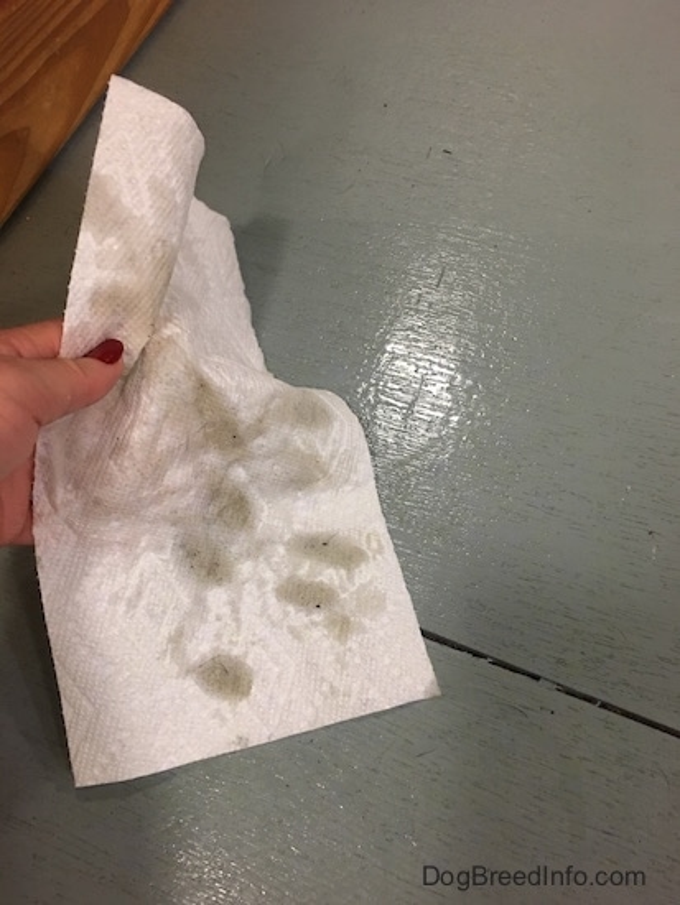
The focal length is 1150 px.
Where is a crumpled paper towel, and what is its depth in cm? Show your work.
Pixel: (203, 497)
Edges: (119, 78), (247, 744)
Size in the image = √((247 − 119)² + (744 − 78)²) = 678 px
Physical size ≈ 25.5 cm
Depth = focal length × physical size ÷ size in the image = 1150 × 25.5 ÷ 678 = 43.3 cm
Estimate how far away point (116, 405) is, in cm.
41.5
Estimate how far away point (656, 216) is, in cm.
50.2
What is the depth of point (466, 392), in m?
0.48
